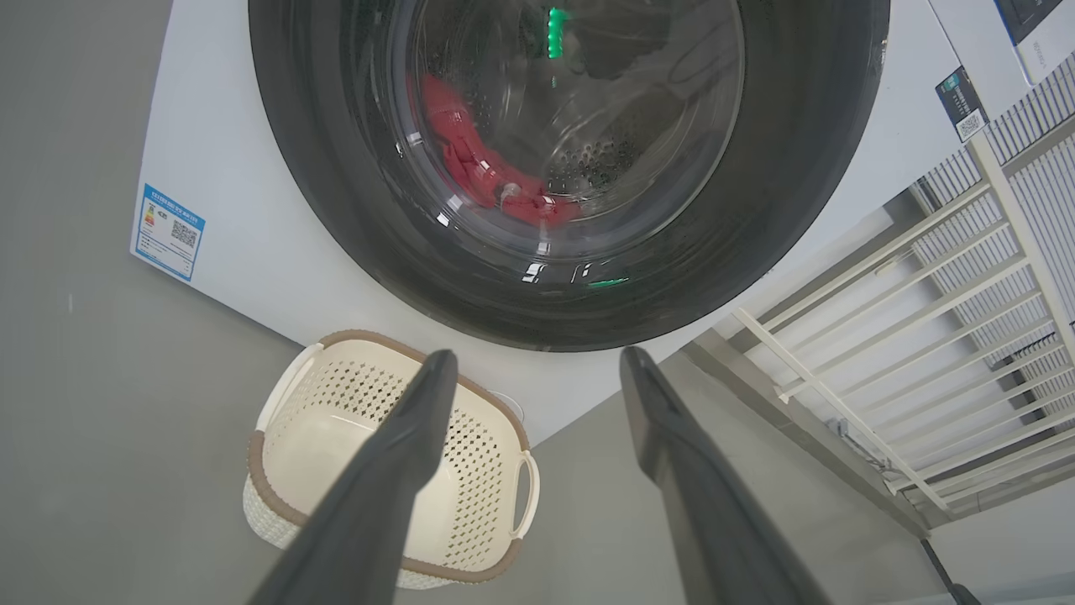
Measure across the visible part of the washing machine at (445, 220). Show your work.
Physical size ≈ 79.0 cm
Opposite edges: (133, 220), (859, 220)
Size in the image = 859 - 133 = 726 px
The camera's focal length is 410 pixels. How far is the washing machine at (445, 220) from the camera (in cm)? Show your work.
Depth = focal length · physical size / size in the image = 410 · 79.0 / 726 = 44.6 cm
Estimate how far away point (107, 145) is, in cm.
56.4
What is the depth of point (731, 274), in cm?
39.3
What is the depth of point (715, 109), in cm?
35.6
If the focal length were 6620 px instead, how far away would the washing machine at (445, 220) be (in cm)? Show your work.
Depth = focal length · physical size / size in the image = 6620 · 79.0 / 726 = 720.4 cm
